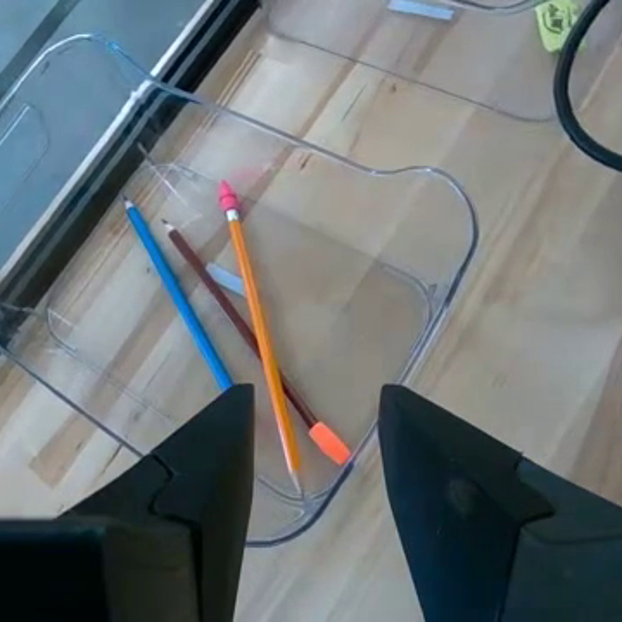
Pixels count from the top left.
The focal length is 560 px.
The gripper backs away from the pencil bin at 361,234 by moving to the left.
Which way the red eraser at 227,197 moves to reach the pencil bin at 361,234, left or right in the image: right.
